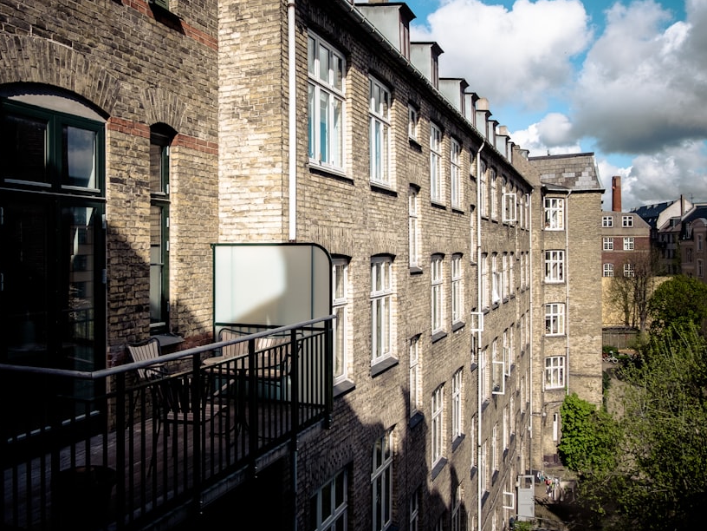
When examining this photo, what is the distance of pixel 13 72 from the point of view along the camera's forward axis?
16.0 feet

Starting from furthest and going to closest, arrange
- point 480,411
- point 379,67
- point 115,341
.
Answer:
point 480,411 → point 379,67 → point 115,341

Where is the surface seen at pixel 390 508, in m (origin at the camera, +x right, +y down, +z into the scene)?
(0.71, 4.79, 11.58)

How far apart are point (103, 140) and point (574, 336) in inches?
1322

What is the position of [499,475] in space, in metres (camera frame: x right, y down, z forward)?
(5.48, 7.92, 22.41)

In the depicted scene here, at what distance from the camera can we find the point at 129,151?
6.21 m

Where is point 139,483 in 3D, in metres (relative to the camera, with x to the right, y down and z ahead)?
(-1.76, 1.78, 4.67)

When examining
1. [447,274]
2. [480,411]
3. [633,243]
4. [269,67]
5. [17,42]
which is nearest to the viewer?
[17,42]

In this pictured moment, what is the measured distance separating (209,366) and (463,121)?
13.3 meters

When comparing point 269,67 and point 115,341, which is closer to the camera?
point 115,341

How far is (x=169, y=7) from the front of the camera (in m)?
6.93

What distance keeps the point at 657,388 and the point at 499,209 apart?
837cm

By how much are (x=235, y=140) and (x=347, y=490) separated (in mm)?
5892

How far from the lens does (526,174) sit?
30.2m

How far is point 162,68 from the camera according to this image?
22.0ft

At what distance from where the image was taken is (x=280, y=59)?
295 inches

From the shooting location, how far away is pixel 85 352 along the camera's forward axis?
586 centimetres

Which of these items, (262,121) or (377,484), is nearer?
(262,121)

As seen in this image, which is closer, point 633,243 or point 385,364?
point 385,364

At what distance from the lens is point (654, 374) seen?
20114 mm

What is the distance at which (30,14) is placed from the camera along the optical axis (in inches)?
199

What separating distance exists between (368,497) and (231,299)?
495 centimetres

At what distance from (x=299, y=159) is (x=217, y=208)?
4.30 ft
